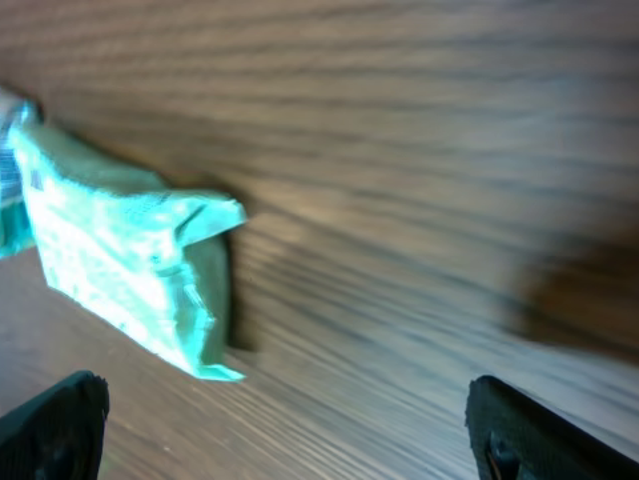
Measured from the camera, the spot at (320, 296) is 13.7 cm away.
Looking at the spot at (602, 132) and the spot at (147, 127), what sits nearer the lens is the spot at (602, 132).
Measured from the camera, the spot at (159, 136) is 15.4 cm away.
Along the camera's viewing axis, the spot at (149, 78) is 14.7 cm out.
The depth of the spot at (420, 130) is 10.5 cm.
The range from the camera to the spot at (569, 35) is 8.5 cm.
